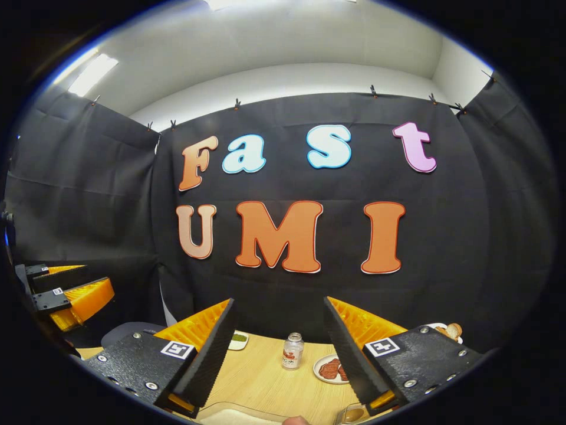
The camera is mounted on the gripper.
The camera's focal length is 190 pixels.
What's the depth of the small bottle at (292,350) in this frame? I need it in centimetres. I'd estimate 39.2 cm.
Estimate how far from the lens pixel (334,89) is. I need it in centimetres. I'd say 78.0 cm.
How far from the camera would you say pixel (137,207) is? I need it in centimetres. The depth is 90.1 cm.
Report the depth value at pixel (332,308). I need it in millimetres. It's 118 mm away.
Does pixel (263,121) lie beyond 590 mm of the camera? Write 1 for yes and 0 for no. 1
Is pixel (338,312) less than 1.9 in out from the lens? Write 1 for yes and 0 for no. 0
